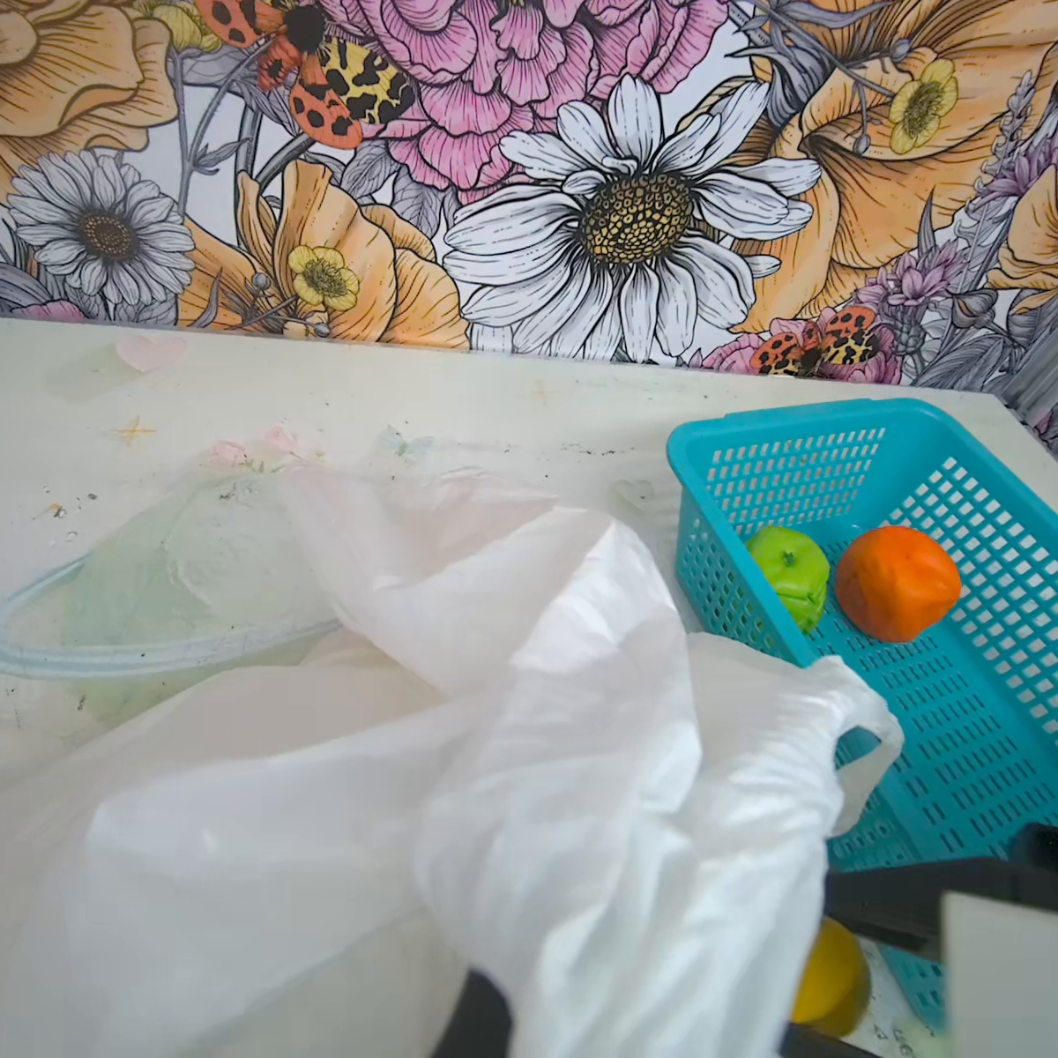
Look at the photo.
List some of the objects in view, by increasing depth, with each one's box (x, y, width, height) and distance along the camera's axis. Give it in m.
1. green apple: [748, 525, 83, 109]; 0.387 m
2. orange fruit: [835, 525, 127, 118]; 0.416 m

